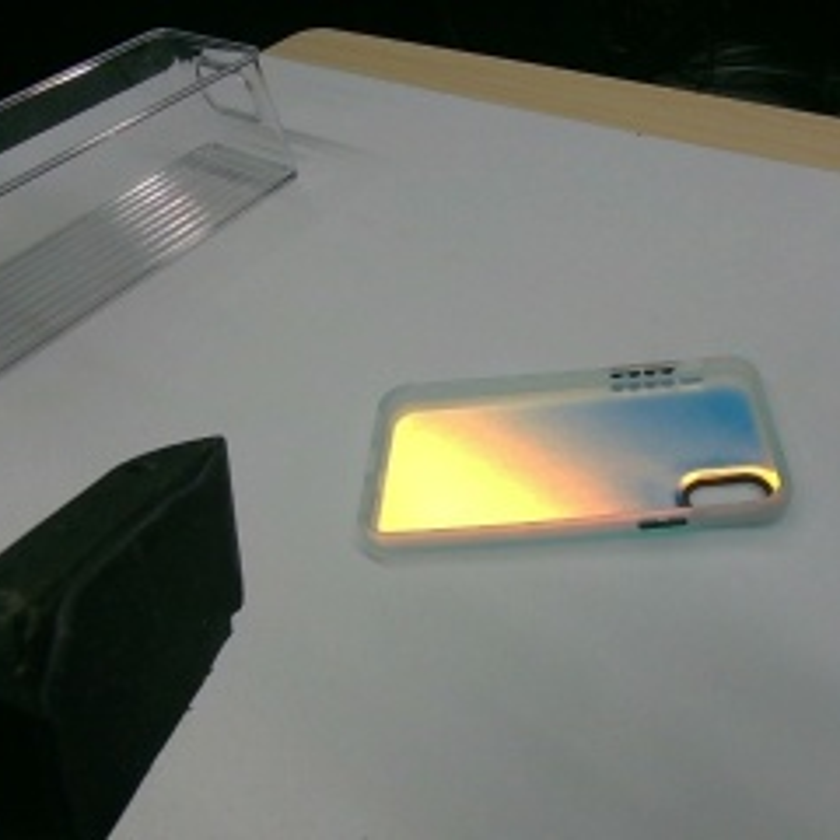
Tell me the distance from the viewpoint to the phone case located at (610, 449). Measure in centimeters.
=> about 27.9 cm
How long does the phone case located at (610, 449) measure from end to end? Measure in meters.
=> about 0.149 m
